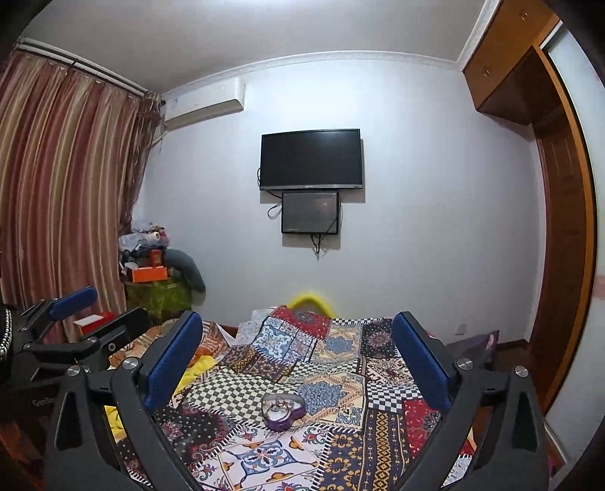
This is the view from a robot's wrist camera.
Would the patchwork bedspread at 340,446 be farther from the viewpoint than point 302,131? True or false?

false

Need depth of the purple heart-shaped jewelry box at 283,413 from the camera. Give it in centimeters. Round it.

42

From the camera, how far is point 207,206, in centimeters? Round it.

184

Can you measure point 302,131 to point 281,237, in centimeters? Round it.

81

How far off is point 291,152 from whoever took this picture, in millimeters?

1575

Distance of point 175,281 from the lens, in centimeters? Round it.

169

